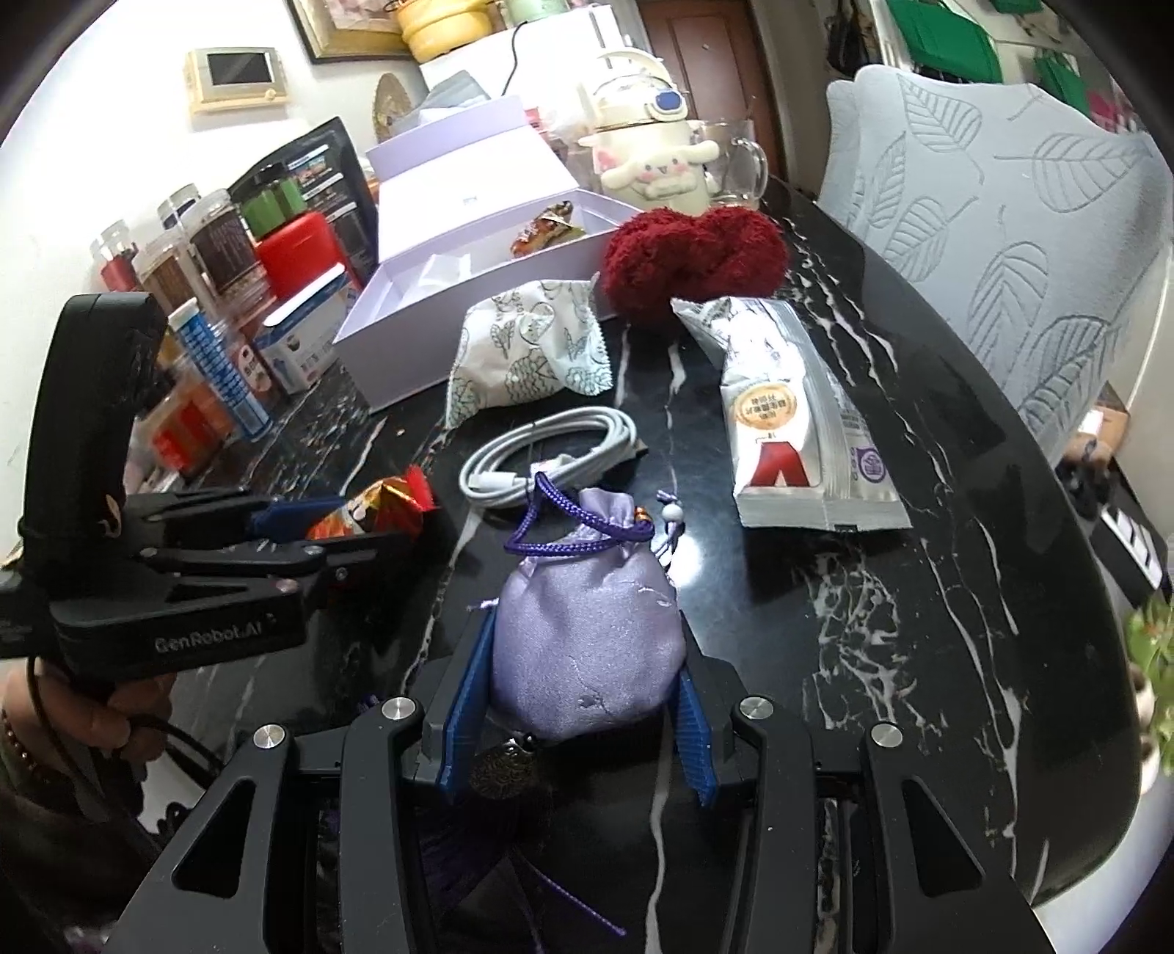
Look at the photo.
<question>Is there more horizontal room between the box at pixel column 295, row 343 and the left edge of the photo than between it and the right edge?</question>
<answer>no</answer>
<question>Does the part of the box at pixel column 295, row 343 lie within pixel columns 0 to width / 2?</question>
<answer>yes</answer>
